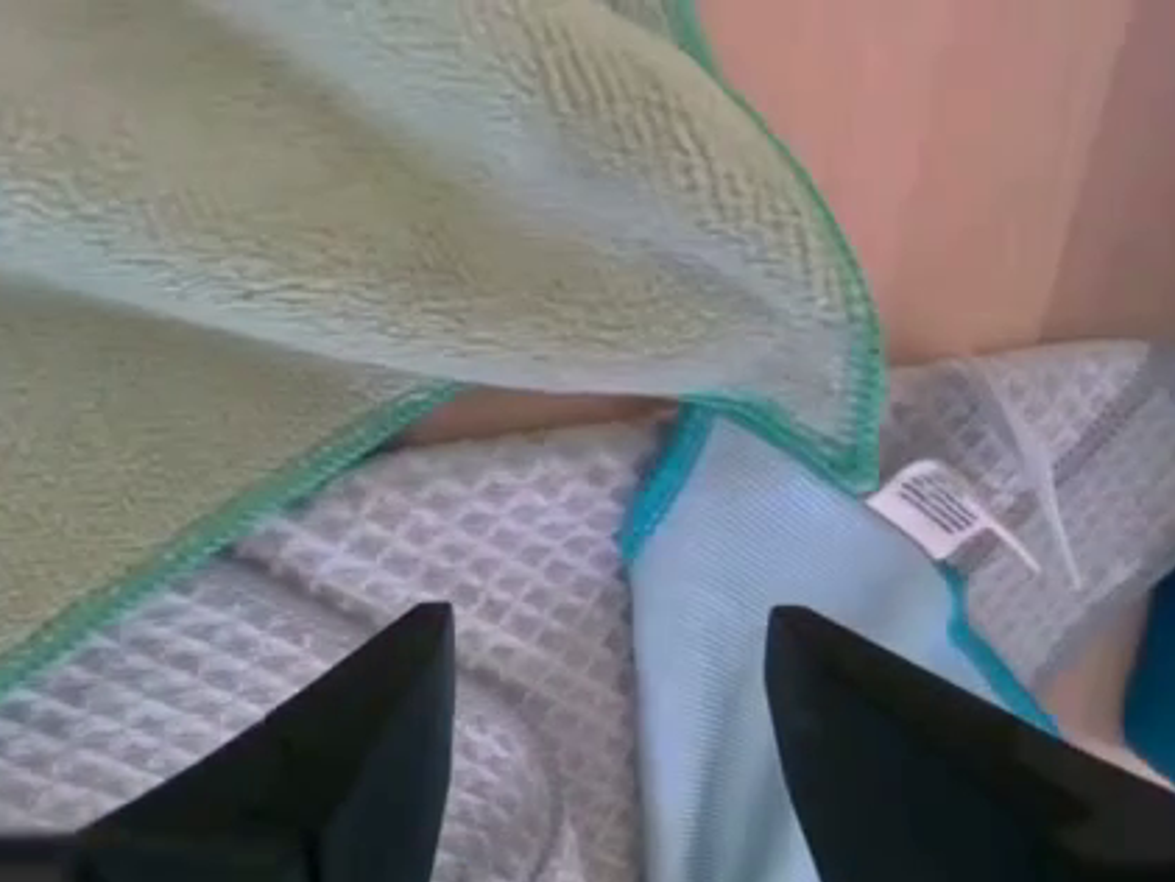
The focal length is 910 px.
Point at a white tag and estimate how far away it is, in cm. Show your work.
Position in the image: (925, 501)
Opposite edges: (933, 559), (977, 505)
Apparent span = sqrt((977 - 933)**2 + (559 - 505)**2) = 70 px
Real span ~ 1.5 cm
Depth = focal length * real span / apparent span = 910 * 1.5 / 70 = 19.5 cm
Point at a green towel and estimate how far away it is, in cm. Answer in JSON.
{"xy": [528, 205], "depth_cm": 13.0}
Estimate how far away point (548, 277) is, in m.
0.133
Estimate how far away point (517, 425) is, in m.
0.180
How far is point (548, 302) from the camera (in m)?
0.133
